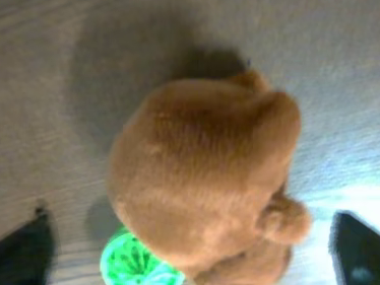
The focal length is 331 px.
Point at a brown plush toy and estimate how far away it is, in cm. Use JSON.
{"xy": [203, 188], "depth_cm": 12.7}
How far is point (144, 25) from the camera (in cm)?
19.2
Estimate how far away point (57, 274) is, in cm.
23.1
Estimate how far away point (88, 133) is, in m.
0.208
